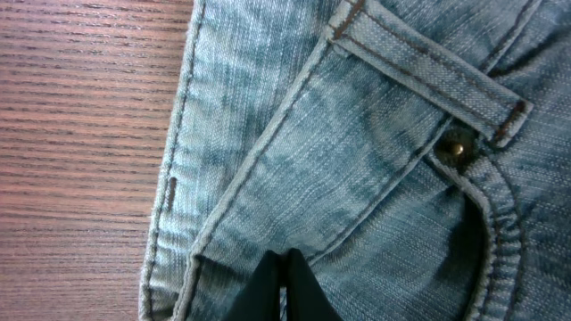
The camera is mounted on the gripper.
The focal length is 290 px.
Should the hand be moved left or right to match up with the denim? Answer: right
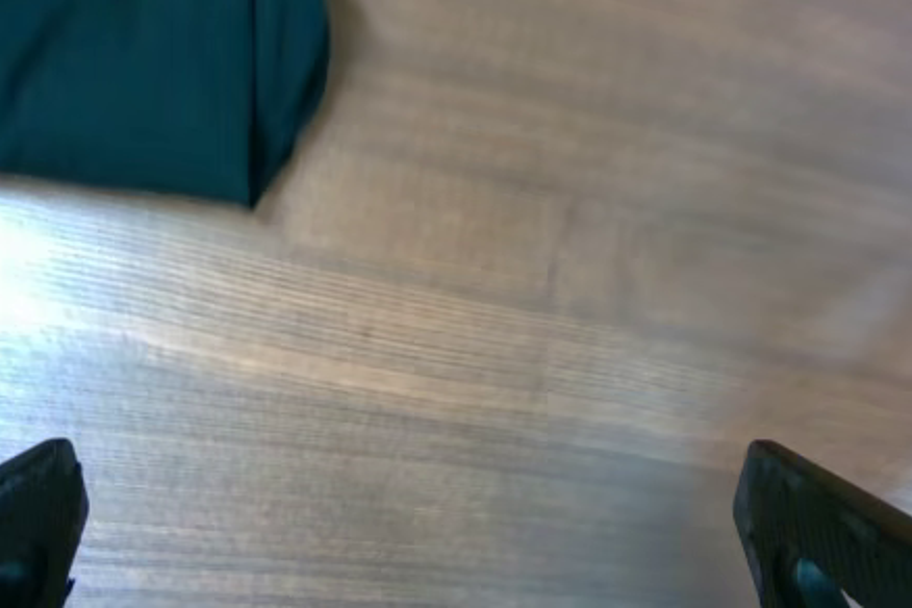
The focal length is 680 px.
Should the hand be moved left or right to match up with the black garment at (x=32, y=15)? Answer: left
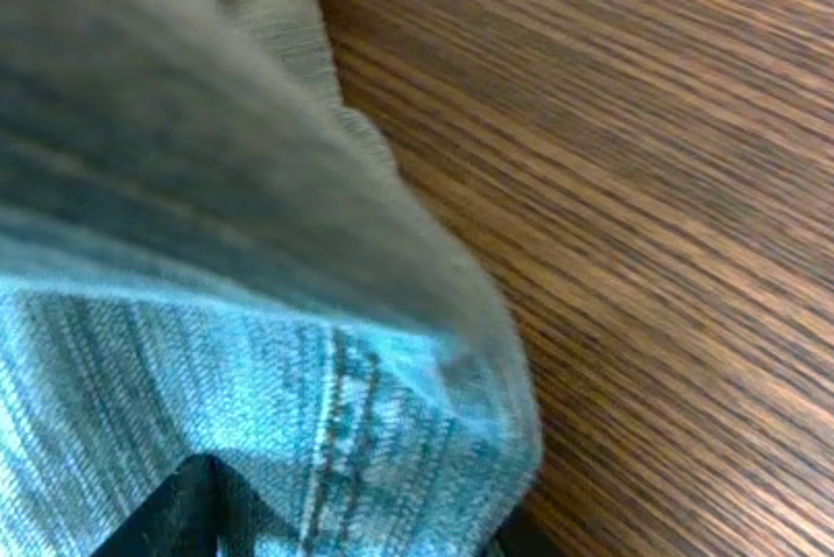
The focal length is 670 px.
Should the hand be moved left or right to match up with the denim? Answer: left
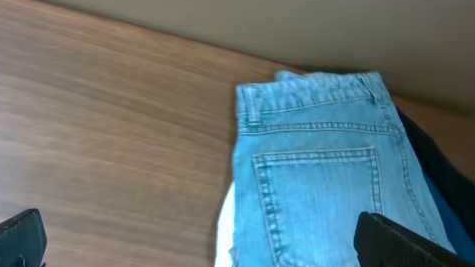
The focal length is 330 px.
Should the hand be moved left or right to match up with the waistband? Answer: right
